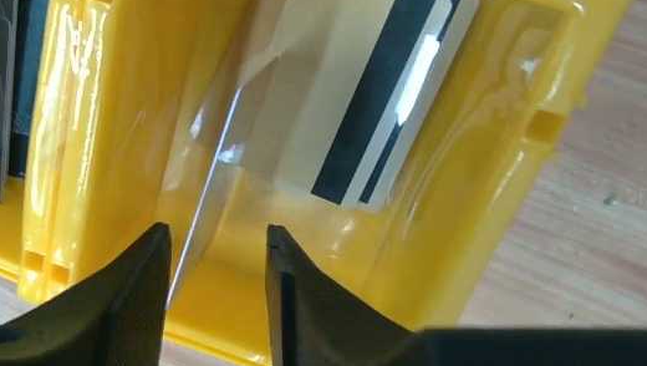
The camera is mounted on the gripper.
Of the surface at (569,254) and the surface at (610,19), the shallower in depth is the surface at (610,19).
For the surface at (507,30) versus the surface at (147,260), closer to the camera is the surface at (147,260).
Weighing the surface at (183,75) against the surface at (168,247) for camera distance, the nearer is the surface at (168,247).
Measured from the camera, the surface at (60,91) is 13.3cm away.
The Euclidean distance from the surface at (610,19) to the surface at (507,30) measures 4.5cm.
